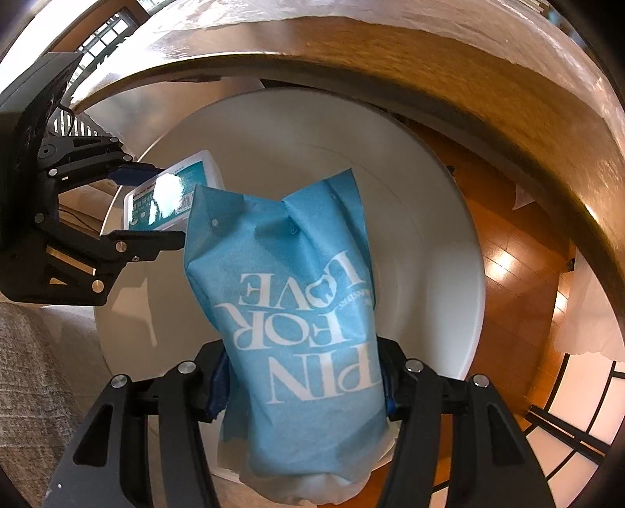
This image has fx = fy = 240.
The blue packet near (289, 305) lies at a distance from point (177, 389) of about 53 mm.
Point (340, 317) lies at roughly 87 mm from the camera.
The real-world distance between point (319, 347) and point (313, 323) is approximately 10 mm.
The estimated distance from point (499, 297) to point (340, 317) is 869 mm.
